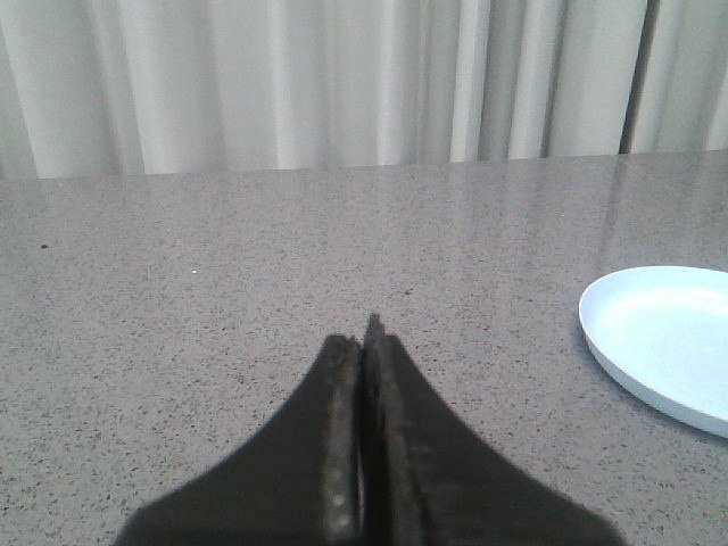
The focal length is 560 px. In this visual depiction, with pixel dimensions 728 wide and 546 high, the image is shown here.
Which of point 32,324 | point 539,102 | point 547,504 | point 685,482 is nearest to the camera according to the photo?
point 547,504

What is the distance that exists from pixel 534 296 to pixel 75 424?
337 millimetres

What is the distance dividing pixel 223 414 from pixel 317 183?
0.411m

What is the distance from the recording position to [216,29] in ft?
2.254

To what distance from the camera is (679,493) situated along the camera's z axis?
28.3cm

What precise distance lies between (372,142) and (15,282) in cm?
45.2

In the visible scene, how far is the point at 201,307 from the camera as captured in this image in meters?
0.443

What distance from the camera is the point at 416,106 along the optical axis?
0.752 m

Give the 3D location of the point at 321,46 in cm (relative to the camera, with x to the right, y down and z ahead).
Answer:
(-5.5, -25.6, 71.1)

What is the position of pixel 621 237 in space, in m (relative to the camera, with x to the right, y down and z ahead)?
(0.253, -0.011, 0.554)

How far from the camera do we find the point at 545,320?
423mm

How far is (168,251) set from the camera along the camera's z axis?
533 millimetres

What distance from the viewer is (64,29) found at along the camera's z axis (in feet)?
2.184

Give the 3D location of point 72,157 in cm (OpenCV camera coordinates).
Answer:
(-37.8, -11.7, 72.7)

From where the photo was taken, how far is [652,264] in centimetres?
50.2

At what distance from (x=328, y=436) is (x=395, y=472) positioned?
0.010 metres

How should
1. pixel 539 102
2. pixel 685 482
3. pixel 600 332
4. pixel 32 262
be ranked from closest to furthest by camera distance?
pixel 685 482, pixel 600 332, pixel 32 262, pixel 539 102

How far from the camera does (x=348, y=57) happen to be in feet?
2.354

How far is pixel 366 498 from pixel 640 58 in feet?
2.684

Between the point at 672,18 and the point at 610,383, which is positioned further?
the point at 672,18

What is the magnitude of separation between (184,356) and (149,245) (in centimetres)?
19.9

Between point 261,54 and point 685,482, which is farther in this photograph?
point 261,54

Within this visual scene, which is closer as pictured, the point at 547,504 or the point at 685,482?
the point at 547,504
